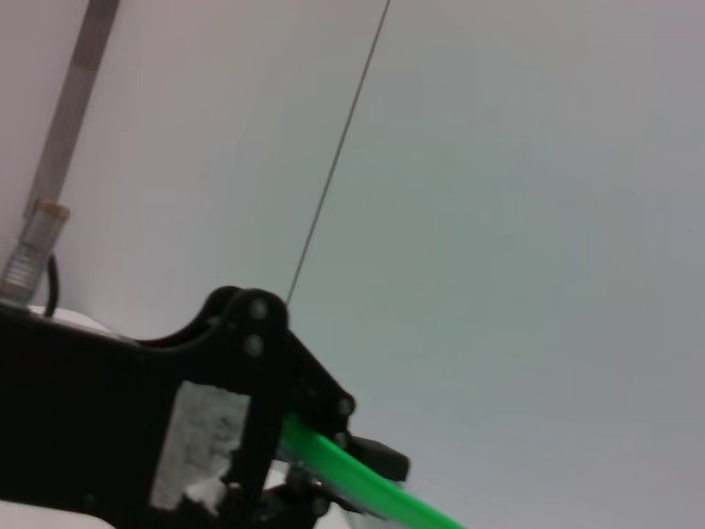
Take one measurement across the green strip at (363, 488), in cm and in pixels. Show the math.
Real size ≈ 1.0 cm
Endpoints: (354, 502), (374, 473)
Size in pixels = √((374 − 354)² + (502 − 473)²) = 35 px
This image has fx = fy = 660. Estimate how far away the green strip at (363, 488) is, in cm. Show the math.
Depth = focal length × real size / size in pixels = 660 × 1.0 / 35 = 18.9 cm
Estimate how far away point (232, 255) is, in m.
0.70
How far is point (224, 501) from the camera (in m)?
0.18
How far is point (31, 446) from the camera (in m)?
0.15
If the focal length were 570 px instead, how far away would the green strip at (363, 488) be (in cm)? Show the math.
Depth = focal length × real size / size in pixels = 570 × 1.0 / 35 = 16.3 cm
